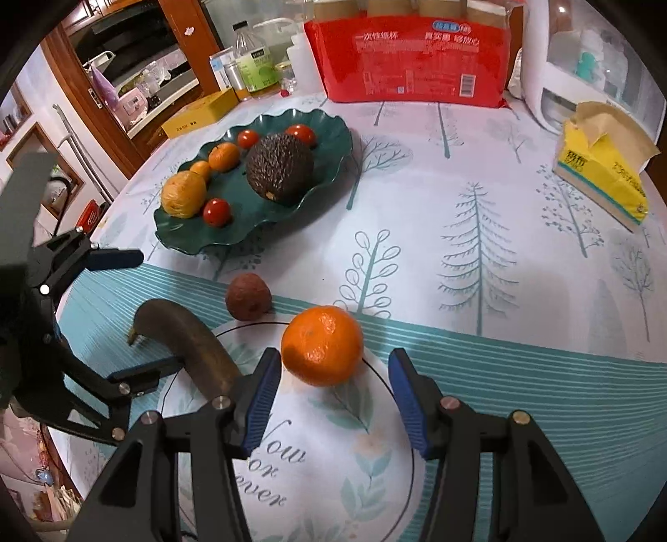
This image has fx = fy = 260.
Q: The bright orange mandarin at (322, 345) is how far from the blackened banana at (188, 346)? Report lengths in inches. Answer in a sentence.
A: Going straight from the blackened banana at (188, 346) to the bright orange mandarin at (322, 345) covers 3.6 inches.
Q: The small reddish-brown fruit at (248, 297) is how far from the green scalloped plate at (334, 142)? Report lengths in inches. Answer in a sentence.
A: Going straight from the green scalloped plate at (334, 142) to the small reddish-brown fruit at (248, 297) covers 7.2 inches.
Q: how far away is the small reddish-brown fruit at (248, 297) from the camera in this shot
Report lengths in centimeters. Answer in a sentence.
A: The small reddish-brown fruit at (248, 297) sits 15.7 centimeters from the camera.
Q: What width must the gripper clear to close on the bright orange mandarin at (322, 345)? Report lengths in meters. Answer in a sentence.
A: Edge to edge, the bright orange mandarin at (322, 345) spans 0.044 meters.
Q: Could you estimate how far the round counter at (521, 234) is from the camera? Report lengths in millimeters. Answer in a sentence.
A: Relative to the camera, the round counter at (521, 234) sits at a depth of 163 millimeters.
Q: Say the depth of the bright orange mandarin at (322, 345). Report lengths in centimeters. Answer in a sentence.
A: The camera sees the bright orange mandarin at (322, 345) at a depth of 12.3 centimeters.
